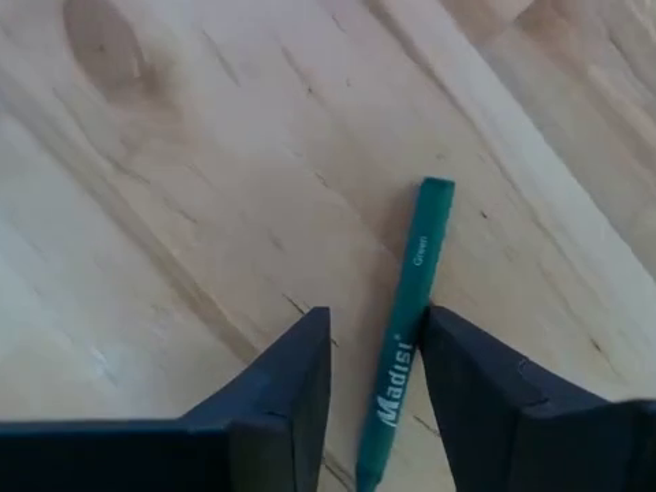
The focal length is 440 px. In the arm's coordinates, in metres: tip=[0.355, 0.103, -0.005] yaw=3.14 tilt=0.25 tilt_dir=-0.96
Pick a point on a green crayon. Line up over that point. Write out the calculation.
Green crayon: at (407, 315)
Where the gripper would land: (375, 323)
Offset right in the image ≈ 0.008 m
Offset up in the image ≈ 0.005 m
Image right, in the arm's axes = (cos(yaw), sin(yaw)) = (cos(3.14), sin(3.14)) = (-1.000, 0.002)
Image up, in the arm's axes = (-sin(yaw), cos(yaw)) = (-0.002, -1.000)
Move = offset right × image right + offset up × image up = 0.008 × (-1.000, 0.002) + 0.005 × (-0.002, -1.000) = (-0.008, -0.005) m
Goal = tip + move = (0.355, 0.103) + (-0.008, -0.005) = (0.347, 0.098) m
Length of the move = √((-0.008)² + (-0.005)²) = 0.009 m
Lined up to begin with (within 0.02 m)? 0.009 < 0.02, so yes
